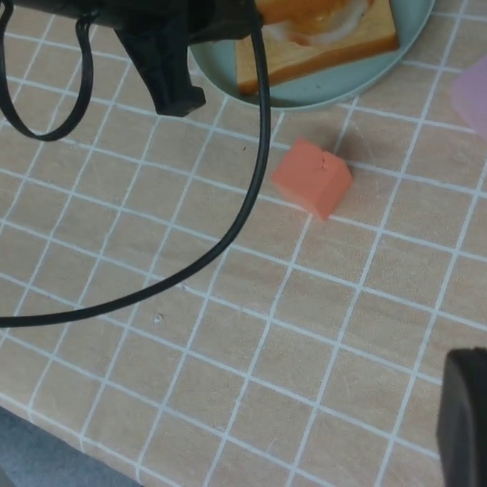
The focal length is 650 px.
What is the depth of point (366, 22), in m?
0.443
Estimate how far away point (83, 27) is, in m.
0.330
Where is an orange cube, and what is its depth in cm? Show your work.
Location: (311, 177)
Endpoints: (283, 160), (342, 197)
Apparent size = √((342 − 283)² + (197 − 160)²) = 70 px
True size ≈ 4.7 cm
Depth = focal length × true size / apparent size = 650 × 4.7 / 70 = 43.6 cm
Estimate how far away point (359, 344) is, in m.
0.405
